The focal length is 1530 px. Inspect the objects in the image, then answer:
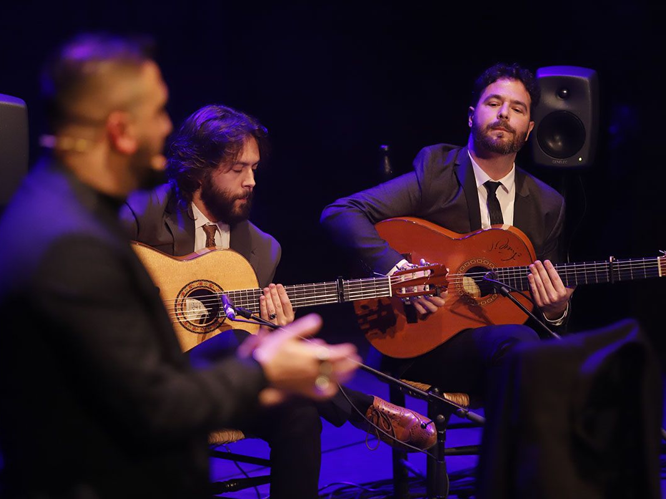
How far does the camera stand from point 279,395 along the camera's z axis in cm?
318

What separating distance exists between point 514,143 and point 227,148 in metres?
1.72

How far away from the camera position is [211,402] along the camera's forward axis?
9.54 ft

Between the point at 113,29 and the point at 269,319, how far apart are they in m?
3.59

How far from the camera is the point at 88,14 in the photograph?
9.39 m

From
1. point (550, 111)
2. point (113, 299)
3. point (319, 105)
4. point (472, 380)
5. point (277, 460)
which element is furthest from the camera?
point (319, 105)

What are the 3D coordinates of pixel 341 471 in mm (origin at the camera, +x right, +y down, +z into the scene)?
(48, 1207, 8328)

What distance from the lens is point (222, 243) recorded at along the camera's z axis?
22.6ft

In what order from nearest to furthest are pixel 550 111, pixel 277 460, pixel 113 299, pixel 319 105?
pixel 113 299 → pixel 277 460 → pixel 550 111 → pixel 319 105

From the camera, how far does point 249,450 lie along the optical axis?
9.19 m

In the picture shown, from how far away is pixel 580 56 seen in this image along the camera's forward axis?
1162 centimetres

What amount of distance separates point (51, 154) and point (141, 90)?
228 millimetres

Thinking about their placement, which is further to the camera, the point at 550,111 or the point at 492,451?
the point at 550,111

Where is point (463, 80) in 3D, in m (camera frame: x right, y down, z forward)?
(0.98, -1.27, 11.48)

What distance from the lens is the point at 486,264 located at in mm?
7201

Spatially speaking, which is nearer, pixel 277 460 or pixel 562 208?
pixel 277 460

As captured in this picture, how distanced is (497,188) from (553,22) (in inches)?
161

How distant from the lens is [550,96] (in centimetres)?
865

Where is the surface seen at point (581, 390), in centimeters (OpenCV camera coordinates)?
(58, 33, 358)

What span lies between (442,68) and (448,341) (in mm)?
4767

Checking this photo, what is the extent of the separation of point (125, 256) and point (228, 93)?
7574mm

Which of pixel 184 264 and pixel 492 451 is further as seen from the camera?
pixel 184 264

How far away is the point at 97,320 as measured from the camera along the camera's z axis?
8.79 feet
